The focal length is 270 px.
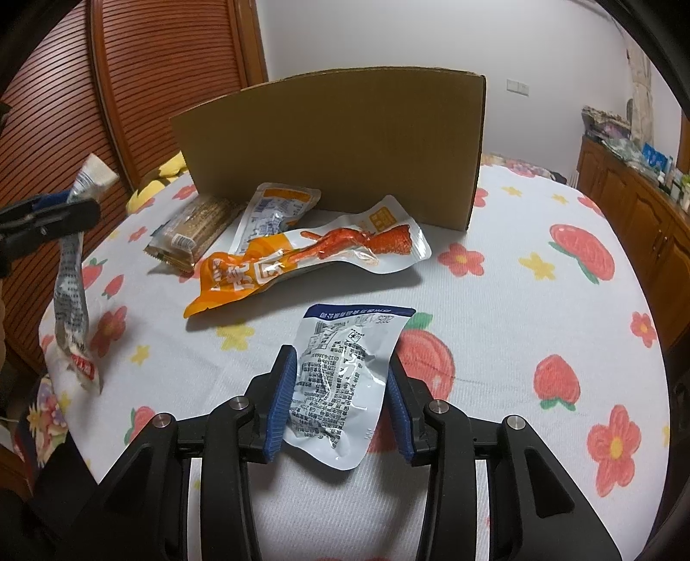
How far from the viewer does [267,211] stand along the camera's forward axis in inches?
8.22

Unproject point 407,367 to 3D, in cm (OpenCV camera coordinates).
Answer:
(3.5, 4.1, 12.5)

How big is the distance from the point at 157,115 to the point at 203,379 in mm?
997

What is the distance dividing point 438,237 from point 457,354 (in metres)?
0.100

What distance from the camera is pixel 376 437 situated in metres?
0.103

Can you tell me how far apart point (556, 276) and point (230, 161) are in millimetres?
303

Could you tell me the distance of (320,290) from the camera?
0.168 meters

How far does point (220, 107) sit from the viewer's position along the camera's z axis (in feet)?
0.589

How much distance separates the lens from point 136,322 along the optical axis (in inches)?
6.63

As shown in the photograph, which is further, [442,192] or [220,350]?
[442,192]

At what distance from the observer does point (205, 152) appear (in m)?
0.228

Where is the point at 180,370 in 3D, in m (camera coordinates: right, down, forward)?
(-0.096, 0.052, 0.136)

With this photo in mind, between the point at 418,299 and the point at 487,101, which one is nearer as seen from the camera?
the point at 418,299

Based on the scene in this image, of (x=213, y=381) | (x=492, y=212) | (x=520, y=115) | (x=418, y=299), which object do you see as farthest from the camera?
(x=520, y=115)

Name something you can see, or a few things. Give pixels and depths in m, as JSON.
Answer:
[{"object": "blue-topped packet", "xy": [341, 380], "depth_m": 0.100}]

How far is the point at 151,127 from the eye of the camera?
0.626 metres

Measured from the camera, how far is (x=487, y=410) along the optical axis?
10.1cm

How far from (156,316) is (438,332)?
0.198m
